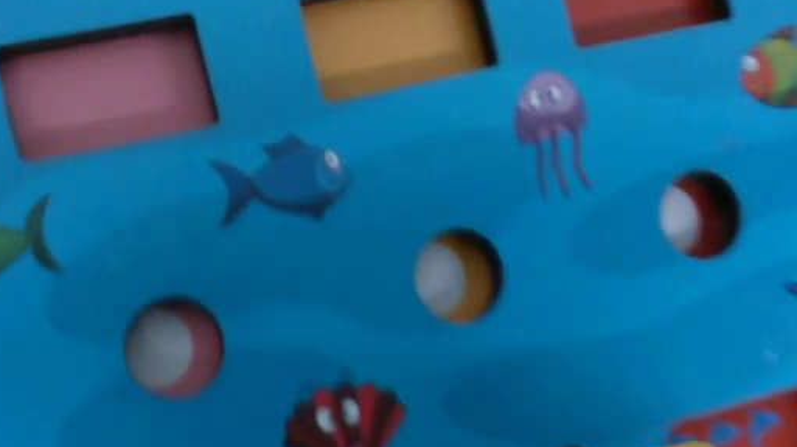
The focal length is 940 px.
- Report the depth value at the pink block near (129, 89). I need it in centimeters.
- 12.8 cm.
- The pink block near (129, 89) width? I need it in centimeters.
- 1.4 cm.
- What's the overall length of the pink block near (129, 89)? I need it in centimeters.
- 2.7 cm.
